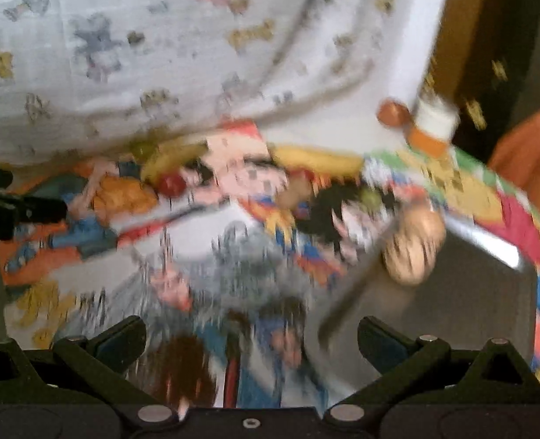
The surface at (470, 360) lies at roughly 7.3cm from the camera.
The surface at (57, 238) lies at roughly 26.3cm from the camera.
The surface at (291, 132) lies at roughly 51.8cm from the camera.
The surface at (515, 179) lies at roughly 67.7cm from the camera.
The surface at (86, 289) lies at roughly 22.6cm from the camera.
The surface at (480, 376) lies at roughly 6.0cm from the camera.
